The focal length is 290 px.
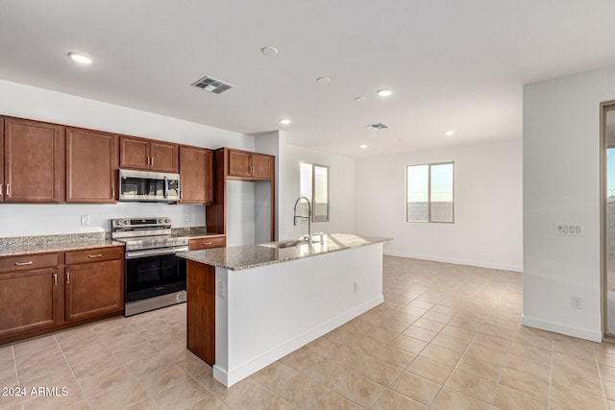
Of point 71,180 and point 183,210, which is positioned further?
point 183,210

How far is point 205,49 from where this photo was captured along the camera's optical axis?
2.56 m

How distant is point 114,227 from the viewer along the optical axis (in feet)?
12.7

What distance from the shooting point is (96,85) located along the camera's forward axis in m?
3.30

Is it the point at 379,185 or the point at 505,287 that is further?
the point at 379,185

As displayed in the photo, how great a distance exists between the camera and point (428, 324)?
3352 mm

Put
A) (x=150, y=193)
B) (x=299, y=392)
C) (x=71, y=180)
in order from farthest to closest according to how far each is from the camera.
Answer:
(x=150, y=193), (x=71, y=180), (x=299, y=392)

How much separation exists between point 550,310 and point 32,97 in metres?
6.23

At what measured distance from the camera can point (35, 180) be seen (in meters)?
3.14

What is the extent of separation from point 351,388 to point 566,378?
1720 mm

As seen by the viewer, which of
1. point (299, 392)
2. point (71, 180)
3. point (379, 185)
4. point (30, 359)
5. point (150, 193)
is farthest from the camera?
point (379, 185)

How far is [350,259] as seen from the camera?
3463 mm

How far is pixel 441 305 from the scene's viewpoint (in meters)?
3.96

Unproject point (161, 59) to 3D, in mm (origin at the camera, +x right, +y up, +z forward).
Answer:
(-1354, 1358, 2715)

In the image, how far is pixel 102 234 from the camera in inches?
151

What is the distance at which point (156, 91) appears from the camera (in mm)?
3482

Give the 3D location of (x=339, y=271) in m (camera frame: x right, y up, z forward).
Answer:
(0.36, -0.75, 3.30)

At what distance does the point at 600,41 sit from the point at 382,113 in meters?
2.28

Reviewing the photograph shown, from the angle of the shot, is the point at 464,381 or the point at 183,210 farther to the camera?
the point at 183,210

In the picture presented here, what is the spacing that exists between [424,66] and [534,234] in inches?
86.9

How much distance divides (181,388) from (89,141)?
119 inches

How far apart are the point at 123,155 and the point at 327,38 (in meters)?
2.98

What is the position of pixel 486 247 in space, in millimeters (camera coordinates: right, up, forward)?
(3904, -921, 6359)
